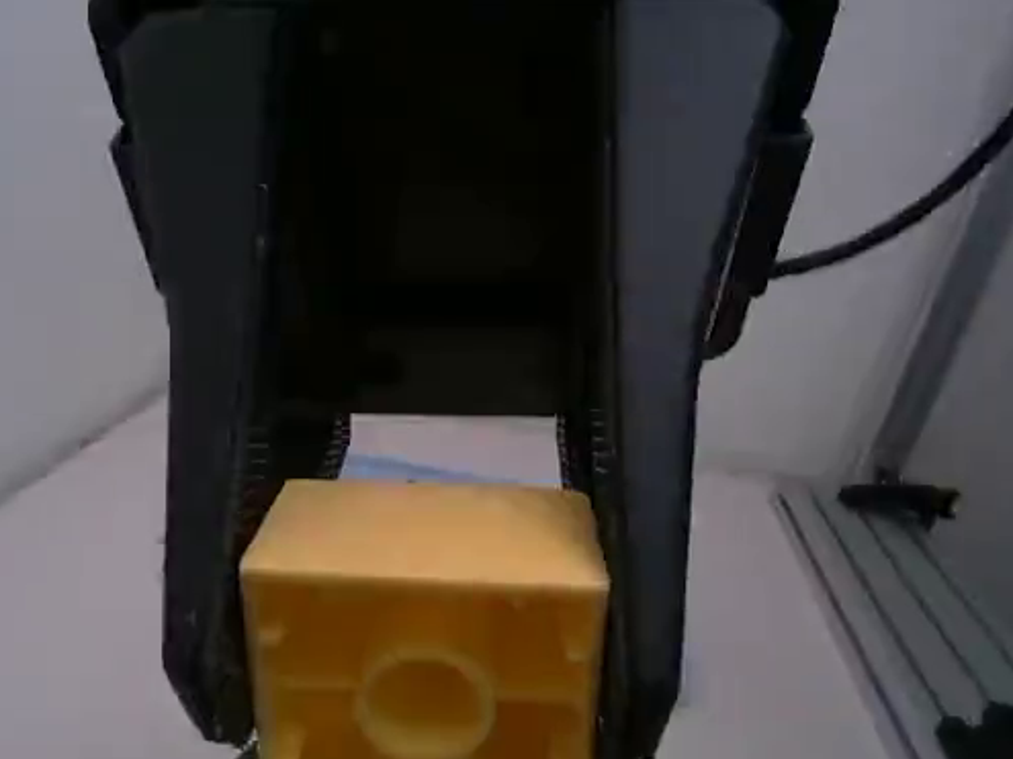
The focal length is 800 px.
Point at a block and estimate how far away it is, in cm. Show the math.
Position in the image: (426, 747)
Opposite edges: (257, 711), (594, 724)
Size in pixels = √((594 - 257)² + (724 - 711)²) = 337 px
Physical size ≈ 3.1 cm
Distance from the camera = focal length × physical size / size in pixels = 800 × 3.1 / 337 = 7.4 cm
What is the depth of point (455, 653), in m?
0.071
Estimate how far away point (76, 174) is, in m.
0.675
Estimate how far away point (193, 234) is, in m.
0.083
